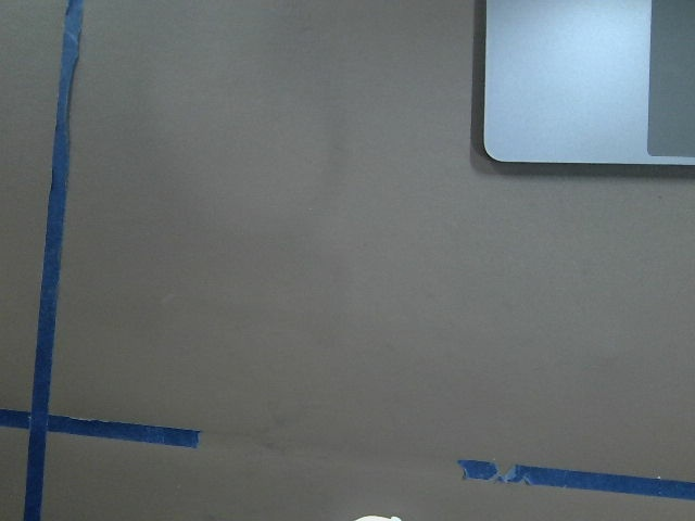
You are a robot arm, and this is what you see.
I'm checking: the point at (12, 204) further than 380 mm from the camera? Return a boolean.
False
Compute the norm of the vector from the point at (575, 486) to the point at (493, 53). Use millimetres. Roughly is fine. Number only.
238
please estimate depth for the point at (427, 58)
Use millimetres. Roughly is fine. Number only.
272
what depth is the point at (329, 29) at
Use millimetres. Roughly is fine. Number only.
274
